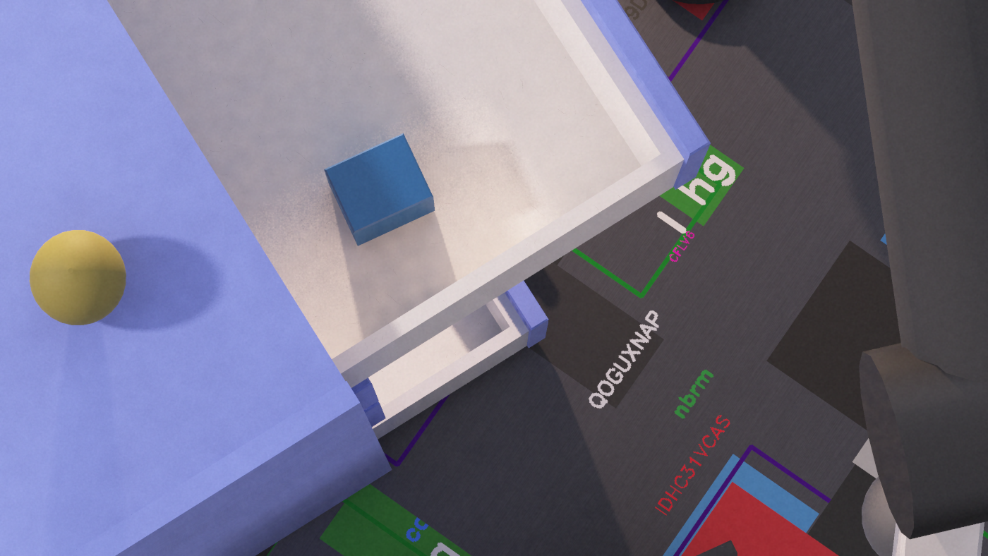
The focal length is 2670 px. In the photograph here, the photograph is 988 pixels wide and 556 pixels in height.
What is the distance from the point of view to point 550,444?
1.641 m

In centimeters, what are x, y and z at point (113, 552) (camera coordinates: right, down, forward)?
(-17.1, 12.3, 119.9)

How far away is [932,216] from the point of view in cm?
103.3

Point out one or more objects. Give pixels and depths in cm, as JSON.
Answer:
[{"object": "block", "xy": [380, 189], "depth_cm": 128.5}]

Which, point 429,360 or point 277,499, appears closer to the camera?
point 277,499

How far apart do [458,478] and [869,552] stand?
0.255m

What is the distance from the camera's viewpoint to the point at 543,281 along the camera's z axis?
1.655 m

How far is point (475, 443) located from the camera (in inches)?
64.61

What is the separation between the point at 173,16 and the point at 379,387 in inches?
14.26

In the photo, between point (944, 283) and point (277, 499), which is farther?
point (277, 499)

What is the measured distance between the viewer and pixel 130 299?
121.6 cm

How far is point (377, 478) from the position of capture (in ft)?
5.350

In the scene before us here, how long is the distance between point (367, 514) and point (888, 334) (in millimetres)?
341

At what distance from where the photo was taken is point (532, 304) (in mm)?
1547

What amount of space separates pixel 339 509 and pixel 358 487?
31 millimetres

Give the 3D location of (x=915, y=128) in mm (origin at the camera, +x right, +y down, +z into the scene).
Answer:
(162, -58, 1027)

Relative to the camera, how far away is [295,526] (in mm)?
1605

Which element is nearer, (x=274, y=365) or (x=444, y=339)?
(x=274, y=365)
